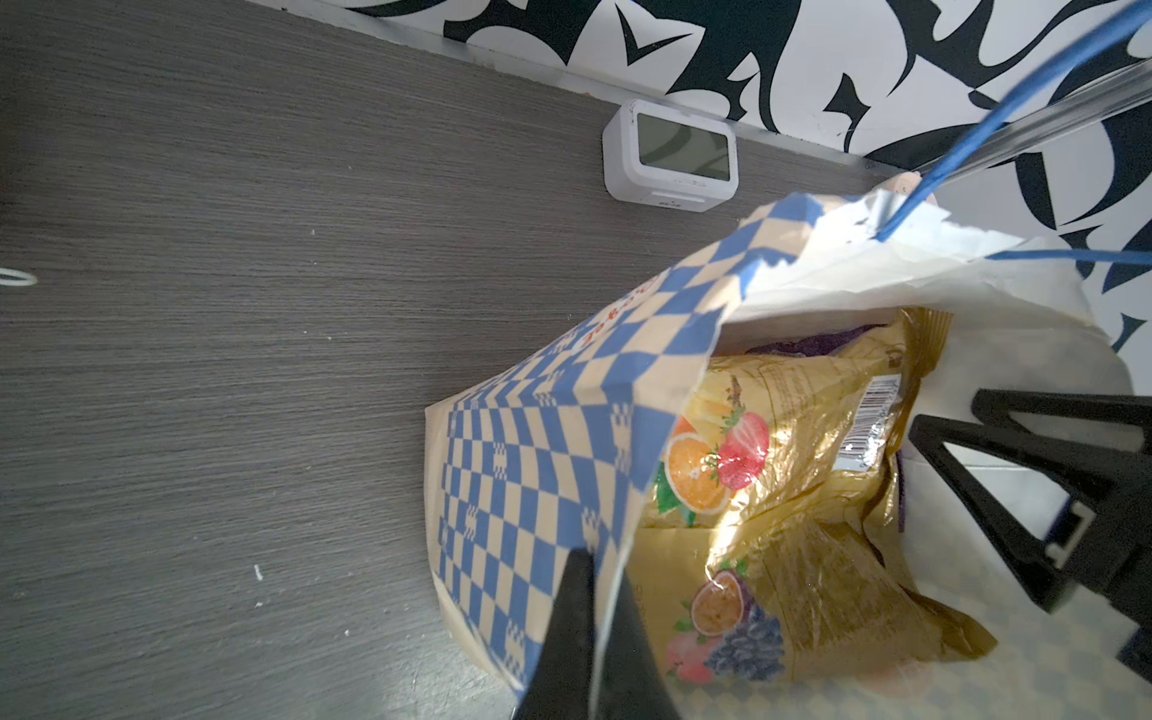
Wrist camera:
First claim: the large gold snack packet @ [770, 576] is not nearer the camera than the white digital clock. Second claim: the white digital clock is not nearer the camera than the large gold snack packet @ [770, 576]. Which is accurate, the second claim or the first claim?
The second claim
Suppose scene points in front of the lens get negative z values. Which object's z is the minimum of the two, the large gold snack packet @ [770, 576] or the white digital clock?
The white digital clock
